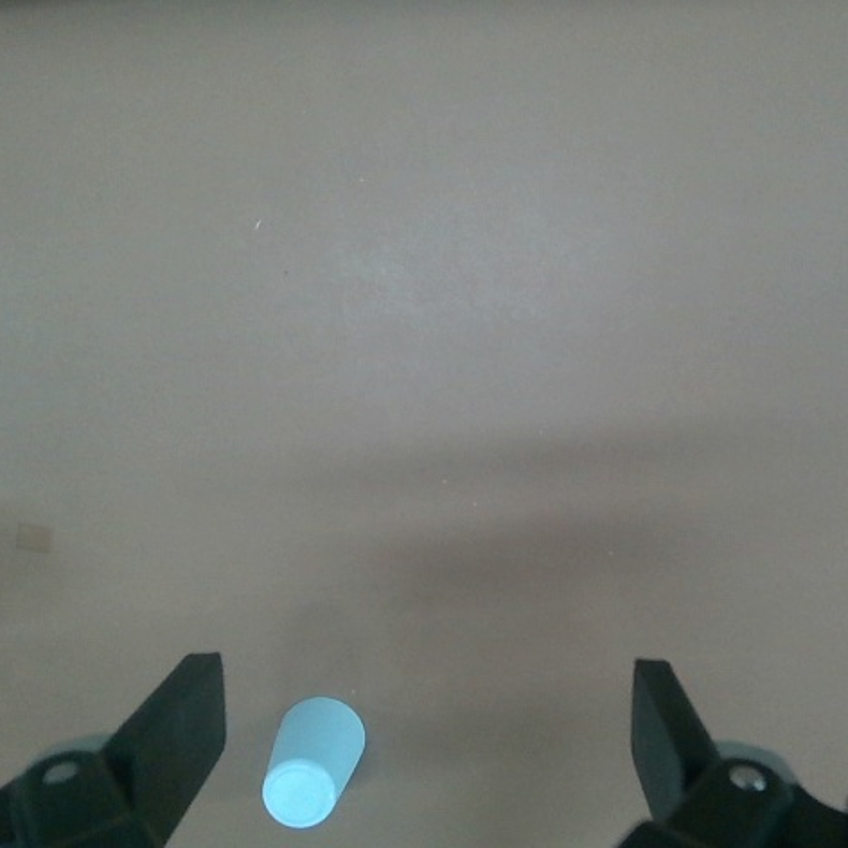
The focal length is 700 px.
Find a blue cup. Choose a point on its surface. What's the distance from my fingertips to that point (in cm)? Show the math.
Where the fingertips would meet: pixel (434, 672), depth ≈ 16.4 cm
Blue cup: pixel (318, 748), depth ≈ 54.0 cm
Ahead = object depth − fingertip depth = 54.0 − 16.4 = 37.6 cm
Right of the fingertips ≈ -11.5 cm
Down from the fingertips ≈ 19.7 cm
Distance = √(ahead² + right² + down²) = √(37.6² + (-11.5)² + 19.7²) = 44.0 cm
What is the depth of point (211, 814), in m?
0.616
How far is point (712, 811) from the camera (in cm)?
9.9
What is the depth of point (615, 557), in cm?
59.3
